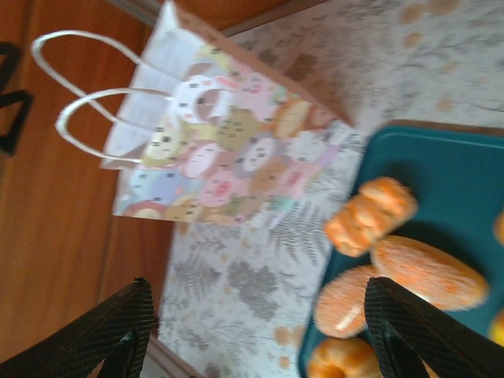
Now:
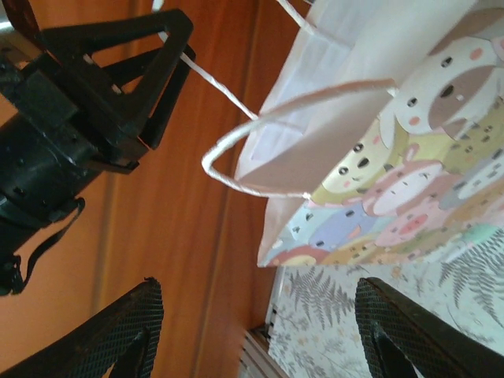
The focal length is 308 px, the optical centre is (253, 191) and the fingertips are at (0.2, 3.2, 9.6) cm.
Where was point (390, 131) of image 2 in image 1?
[176, 121]
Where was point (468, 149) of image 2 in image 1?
[230, 135]
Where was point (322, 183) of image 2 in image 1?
[146, 151]
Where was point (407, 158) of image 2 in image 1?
[193, 138]
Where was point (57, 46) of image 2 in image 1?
out of view
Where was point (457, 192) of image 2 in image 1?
[241, 165]
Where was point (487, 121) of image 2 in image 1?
[232, 119]
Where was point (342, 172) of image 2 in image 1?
[155, 144]
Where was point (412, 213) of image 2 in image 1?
[216, 179]
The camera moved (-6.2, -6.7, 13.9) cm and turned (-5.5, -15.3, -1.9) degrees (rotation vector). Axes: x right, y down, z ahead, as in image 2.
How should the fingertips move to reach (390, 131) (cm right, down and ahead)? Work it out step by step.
Same point in image 1: (176, 121)
Lens distortion: small
Corrected for the turn = (176, 121) rotated by (5.5, 15.3, 1.9) degrees = (262, 90)
Shift in x = 262 - 390 = -128 px
Pixels from centre = 262 - 253 = 9 px
Depth = (focal length · move right - pixels from centre · move ahead) / shift = (308 · (-6.2) - 9 · 13.9) / (-128) = (-1909.6 - 125.1) / (-128) = -2034.7 / (-128) = 15.9 cm
Right of the camera ≈ 7.2 cm
Down from the camera ≈ -3.2 cm
From the fingertips = (right, down, depth) - fingertips = (7.2, -3.2, 15.9) - (0.2, 3.2, 9.6) = (7.0, -6.4, 6.3) cm
Between the fingers? no
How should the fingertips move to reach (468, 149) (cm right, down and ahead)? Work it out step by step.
Same point in image 1: (230, 135)
Lens distortion: small
Corrected for the turn = (230, 135) rotated by (5.5, 15.3, 1.9) degrees = (316, 103)
Shift in x = 316 - 468 = -152 px
Pixels from centre = 316 - 253 = 63 px
Depth = (focal length · move right - pixels from centre · move ahead) / shift = (308 · (-6.2) - 63 · 13.9) / (-152) = (-1909.6 - 875.7) / (-152) = -2785.3 / (-152) = 18.3 cm
Right of the camera ≈ 13.0 cm
Down from the camera ≈ -2.6 cm
From the fingertips = (right, down, depth) - fingertips = (13.0, -2.6, 18.3) - (0.2, 3.2, 9.6) = (12.8, -5.8, 8.7) cm
Between the fingers? no
